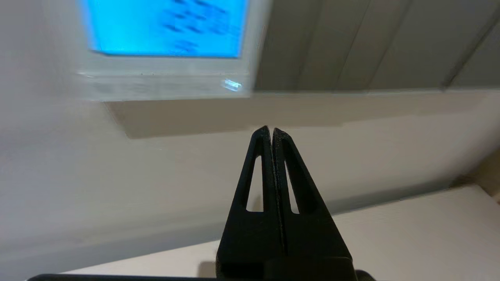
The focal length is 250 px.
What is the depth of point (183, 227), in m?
0.274
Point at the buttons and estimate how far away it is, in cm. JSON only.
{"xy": [232, 85], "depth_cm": 14.7}
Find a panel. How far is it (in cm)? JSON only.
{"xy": [164, 66], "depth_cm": 12.8}
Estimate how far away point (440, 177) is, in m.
0.403
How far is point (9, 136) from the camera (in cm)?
14.5
